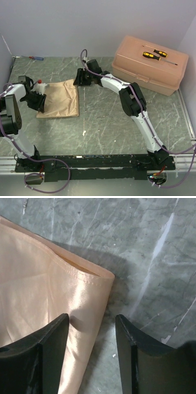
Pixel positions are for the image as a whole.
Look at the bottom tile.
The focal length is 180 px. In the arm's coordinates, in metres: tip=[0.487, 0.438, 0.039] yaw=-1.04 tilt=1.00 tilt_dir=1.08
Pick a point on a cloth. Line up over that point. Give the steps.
Cloth: at (33, 283)
Where the gripper would land: (97, 316)
Gap right in the image ≈ -0.106 m
Gap up in the image ≈ 0.027 m
Image right, in the arm's axes = (cos(yaw), sin(yaw)) = (cos(-1.04), sin(-1.04)) = (0.506, -0.862)
Image up, in the arm's axes = (-sin(yaw), cos(yaw)) = (0.862, 0.506)
Move = gap right · image right + gap up · image up = -0.106 · (0.506, -0.862) + 0.027 · (0.862, 0.506) = (-0.030, 0.105) m
Target = tip + move = (0.487, 0.438) + (-0.030, 0.105) = (0.457, 0.543) m
Distance to move = √((-0.030)² + 0.105²) = 0.109 m
Lined up already (within 0.02 m)? 0.109 ≥ 0.02, so no
